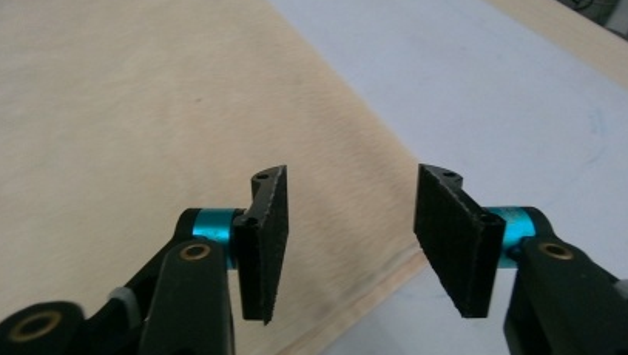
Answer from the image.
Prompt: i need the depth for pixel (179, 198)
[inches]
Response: 6.8

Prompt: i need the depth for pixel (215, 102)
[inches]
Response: 8.0

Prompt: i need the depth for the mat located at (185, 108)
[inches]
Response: 7.9

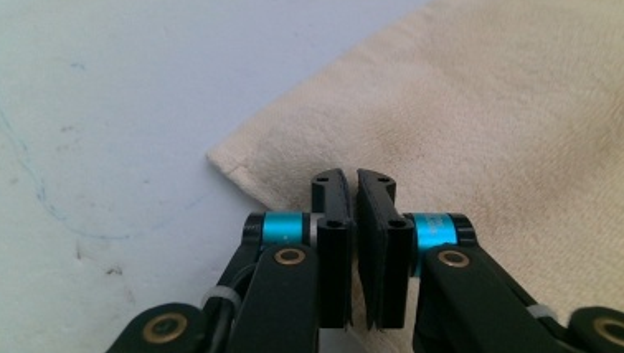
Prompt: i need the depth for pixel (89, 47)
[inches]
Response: 6.5

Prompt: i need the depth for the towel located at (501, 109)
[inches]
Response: 5.5

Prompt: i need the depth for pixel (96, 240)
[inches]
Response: 4.8

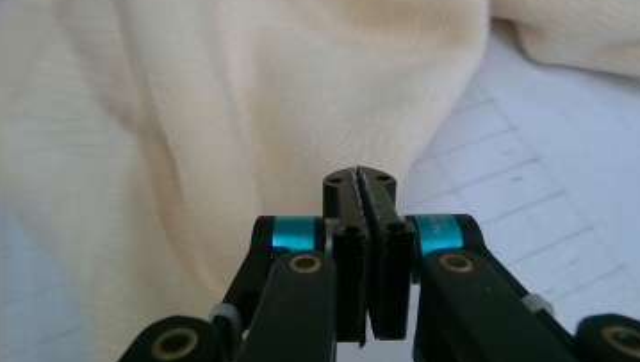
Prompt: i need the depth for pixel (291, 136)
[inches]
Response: 7.2

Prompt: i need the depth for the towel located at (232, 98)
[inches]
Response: 7.4

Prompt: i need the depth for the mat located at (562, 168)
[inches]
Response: 7.4

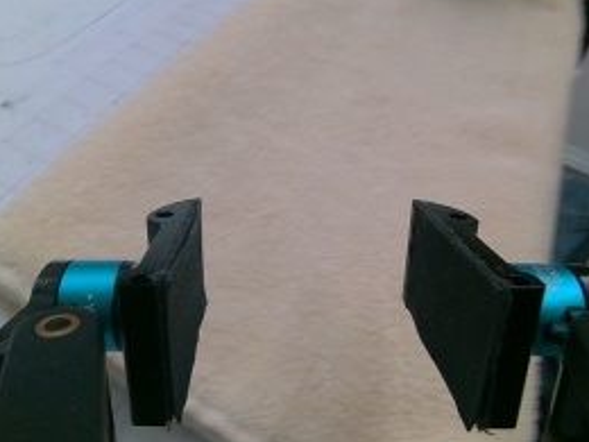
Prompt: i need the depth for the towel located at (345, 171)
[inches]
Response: 9.5

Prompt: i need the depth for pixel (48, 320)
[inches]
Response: 2.6

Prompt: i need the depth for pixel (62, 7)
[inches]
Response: 11.5

